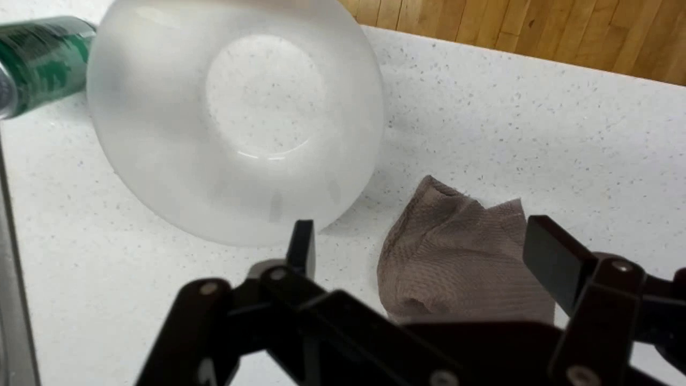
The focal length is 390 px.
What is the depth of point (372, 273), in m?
0.411
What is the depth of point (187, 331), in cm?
8.9
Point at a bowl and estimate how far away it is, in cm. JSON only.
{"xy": [234, 84], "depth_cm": 33.8}
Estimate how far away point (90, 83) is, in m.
0.255
